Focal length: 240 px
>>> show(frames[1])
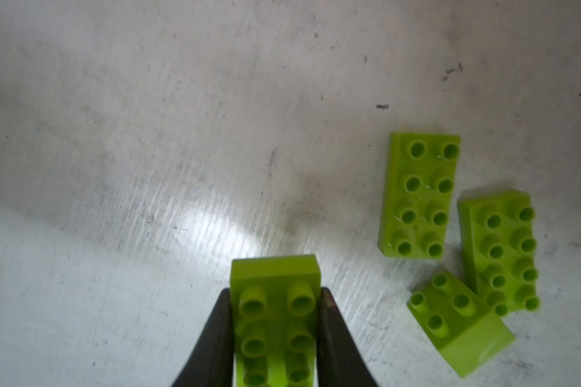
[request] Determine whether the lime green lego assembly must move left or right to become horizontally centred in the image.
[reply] Left
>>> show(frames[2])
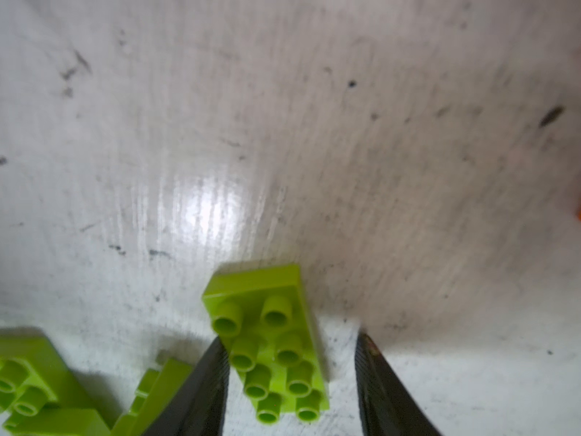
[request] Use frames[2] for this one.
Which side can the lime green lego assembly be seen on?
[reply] Left
